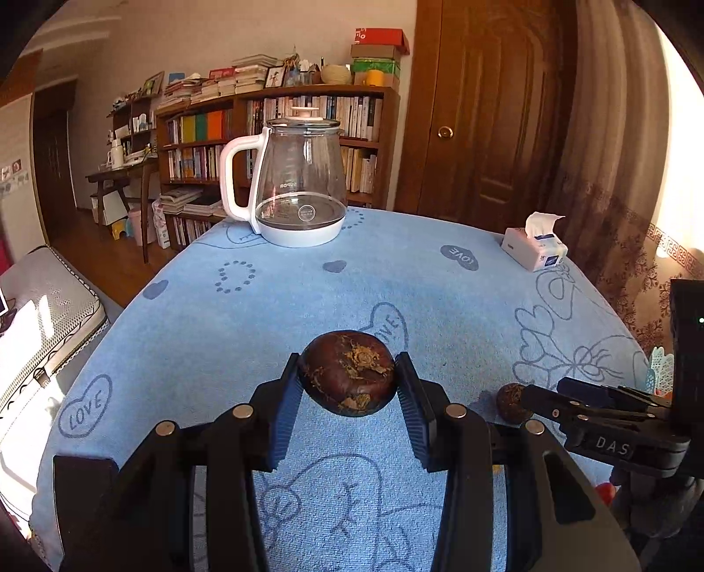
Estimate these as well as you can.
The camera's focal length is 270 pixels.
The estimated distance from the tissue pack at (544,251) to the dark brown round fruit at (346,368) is 46.0 centimetres.
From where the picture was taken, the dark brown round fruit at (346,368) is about 10.0 centimetres away.
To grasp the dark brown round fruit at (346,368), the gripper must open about 3.9 centimetres.
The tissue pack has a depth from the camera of 38.7 centimetres.
